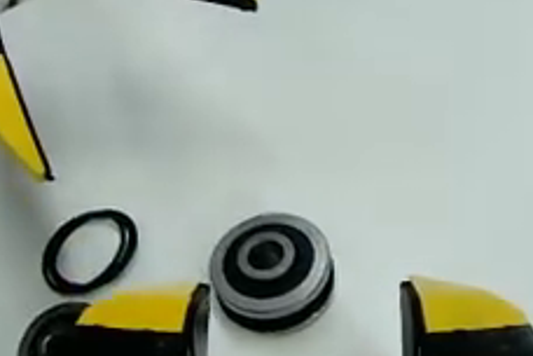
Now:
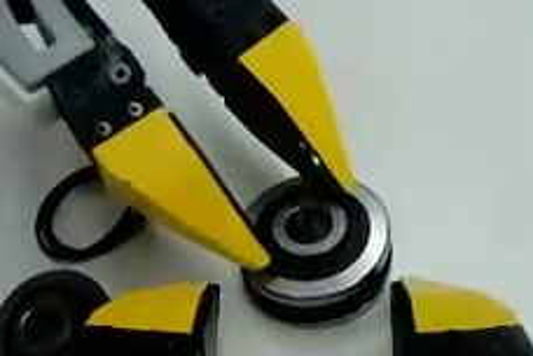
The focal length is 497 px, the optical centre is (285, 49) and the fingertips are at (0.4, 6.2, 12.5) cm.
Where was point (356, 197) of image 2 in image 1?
[304, 233]
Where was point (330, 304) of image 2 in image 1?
[286, 316]
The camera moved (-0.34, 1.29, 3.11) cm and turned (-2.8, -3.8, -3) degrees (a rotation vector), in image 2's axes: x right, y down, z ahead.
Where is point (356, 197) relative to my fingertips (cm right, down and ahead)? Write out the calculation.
In image 1: (304, 233)
Lens distortion: too large to triangulate
Depth ≈ 13.1 cm
Right of the camera ≈ 1.9 cm
Down from the camera ≈ 4.1 cm
Offset = (right, down, depth) − fingertips = (1.9, 4.1, 13.1) − (0.4, 6.2, 12.5) = (1.5, -2.1, 0.6) cm
If I closed now, would that point be between the fingertips? no
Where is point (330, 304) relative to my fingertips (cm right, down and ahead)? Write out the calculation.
In image 1: (286, 316)
Lens distortion: too large to triangulate
Depth ≈ 11.4 cm
Right of the camera ≈ 1.1 cm
Down from the camera ≈ 6.5 cm
Offset = (right, down, depth) − fingertips = (1.1, 6.5, 11.4) − (0.4, 6.2, 12.5) = (0.7, 0.3, -1.1) cm
If I closed now, would that point be between the fingertips? yes
